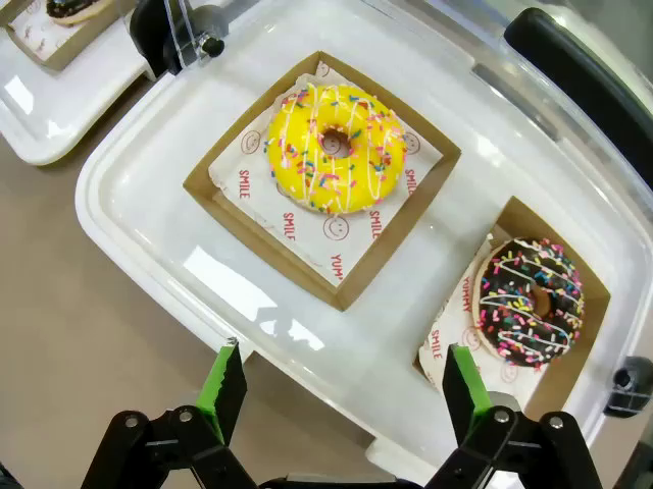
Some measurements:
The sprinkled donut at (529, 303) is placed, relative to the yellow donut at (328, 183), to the right in this shot.
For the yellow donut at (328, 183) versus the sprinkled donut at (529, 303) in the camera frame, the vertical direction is up.
